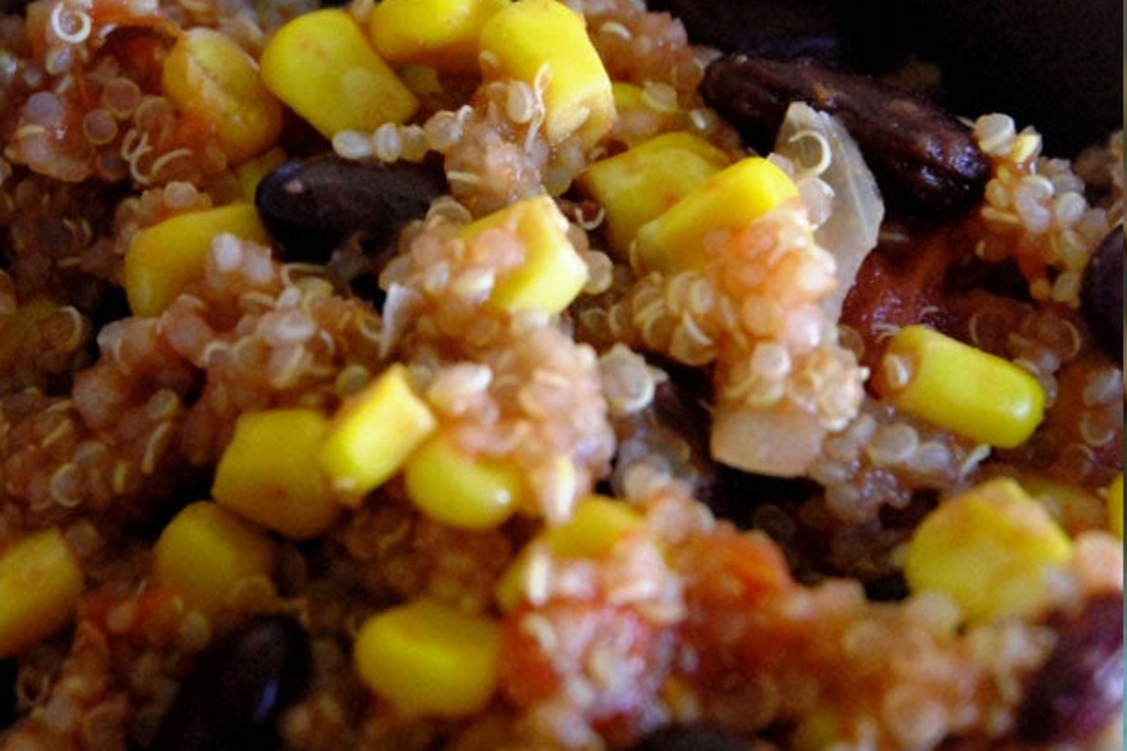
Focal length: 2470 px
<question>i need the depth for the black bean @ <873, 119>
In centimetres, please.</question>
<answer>12.2 cm.</answer>
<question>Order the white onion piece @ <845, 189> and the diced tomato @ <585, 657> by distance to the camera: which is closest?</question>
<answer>The diced tomato.</answer>
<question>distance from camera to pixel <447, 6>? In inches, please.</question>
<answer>5.0 in.</answer>
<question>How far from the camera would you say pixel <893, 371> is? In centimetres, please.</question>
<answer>11.5 cm.</answer>
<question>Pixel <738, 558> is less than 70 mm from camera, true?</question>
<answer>No.</answer>
